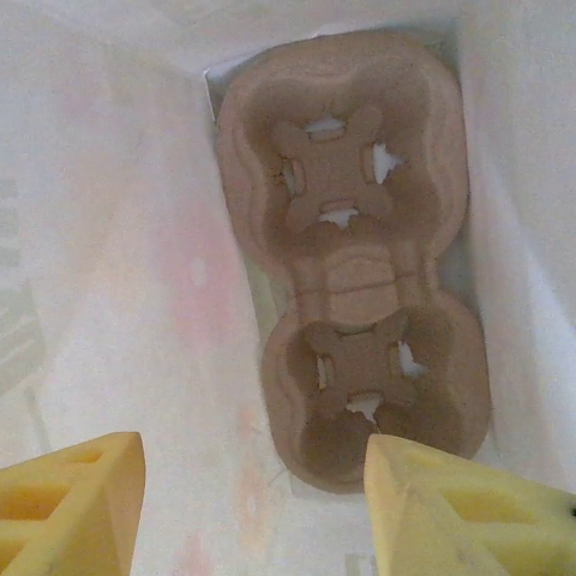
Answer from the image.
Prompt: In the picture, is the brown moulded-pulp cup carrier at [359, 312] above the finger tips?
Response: Yes.

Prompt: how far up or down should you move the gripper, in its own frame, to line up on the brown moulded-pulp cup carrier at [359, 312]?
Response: Down 37 millimeters.

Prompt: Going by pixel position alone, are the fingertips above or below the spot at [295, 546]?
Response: Above.

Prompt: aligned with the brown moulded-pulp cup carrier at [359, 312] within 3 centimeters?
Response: No.

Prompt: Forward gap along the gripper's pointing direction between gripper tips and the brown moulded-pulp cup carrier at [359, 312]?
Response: 123 millimeters.

